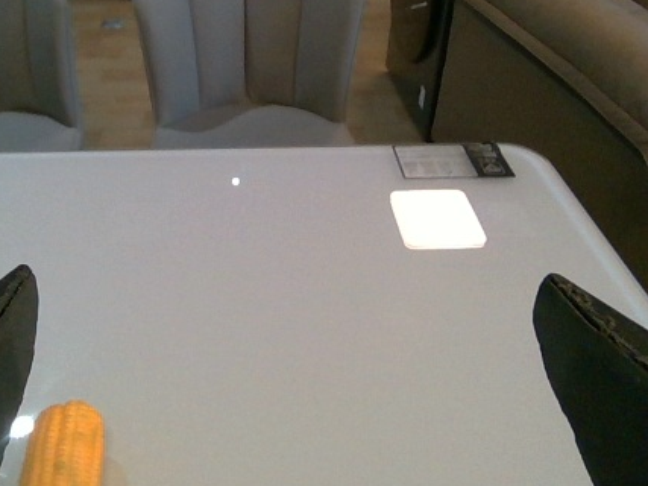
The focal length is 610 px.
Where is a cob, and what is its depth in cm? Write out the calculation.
Pixel: (61, 459)
Endpoints: (26, 455), (104, 461)
Size in pixels = √((104 − 26)² + (461 − 455)²) = 78 px
True size ≈ 5.0 cm
Distance from the camera = focal length × true size ÷ size in pixels = 610 × 5.0 ÷ 78 = 39.1 cm
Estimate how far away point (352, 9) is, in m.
1.217
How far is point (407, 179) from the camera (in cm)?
75.6
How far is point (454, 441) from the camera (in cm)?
46.0
